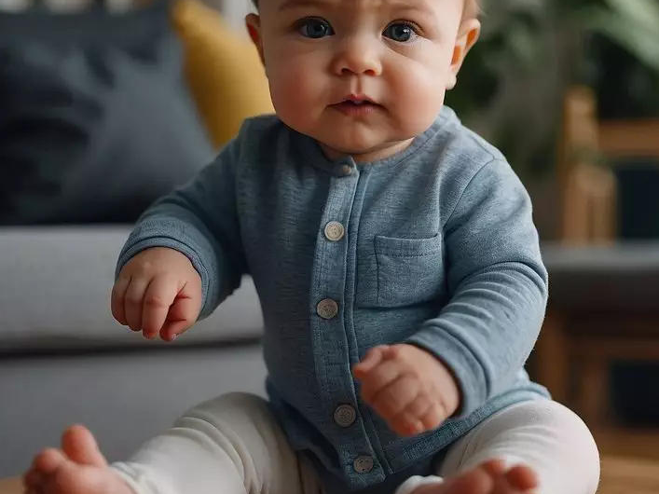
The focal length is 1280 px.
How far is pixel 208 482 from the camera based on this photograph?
1.00 m

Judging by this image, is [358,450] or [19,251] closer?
[358,450]

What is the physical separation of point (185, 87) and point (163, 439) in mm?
1145

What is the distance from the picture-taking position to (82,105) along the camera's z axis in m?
1.86

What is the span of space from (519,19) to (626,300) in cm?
95

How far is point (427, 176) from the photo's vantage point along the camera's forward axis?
105 cm

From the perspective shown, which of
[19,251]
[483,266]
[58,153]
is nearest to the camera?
[483,266]

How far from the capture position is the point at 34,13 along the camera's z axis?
2.08 meters

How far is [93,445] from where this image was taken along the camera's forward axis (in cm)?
90

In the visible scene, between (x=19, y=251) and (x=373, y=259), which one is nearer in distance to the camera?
(x=373, y=259)

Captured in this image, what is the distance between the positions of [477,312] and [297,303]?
18 cm

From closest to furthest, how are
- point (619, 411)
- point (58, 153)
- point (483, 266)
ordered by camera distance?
1. point (483, 266)
2. point (58, 153)
3. point (619, 411)

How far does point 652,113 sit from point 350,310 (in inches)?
84.3

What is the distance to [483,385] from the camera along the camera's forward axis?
2.93ft

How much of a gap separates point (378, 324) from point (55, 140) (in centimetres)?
94

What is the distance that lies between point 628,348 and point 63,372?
4.78 feet

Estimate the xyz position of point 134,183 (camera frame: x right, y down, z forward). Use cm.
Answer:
(-28, -9, 184)

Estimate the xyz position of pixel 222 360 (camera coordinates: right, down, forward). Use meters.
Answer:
(-0.14, 0.15, 1.66)

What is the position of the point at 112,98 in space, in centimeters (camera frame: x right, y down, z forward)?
(-32, -22, 188)

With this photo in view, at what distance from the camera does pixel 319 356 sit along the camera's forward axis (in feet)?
3.38

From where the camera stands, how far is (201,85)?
210 centimetres

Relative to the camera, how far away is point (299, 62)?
3.25 ft

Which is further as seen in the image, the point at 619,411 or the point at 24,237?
the point at 619,411
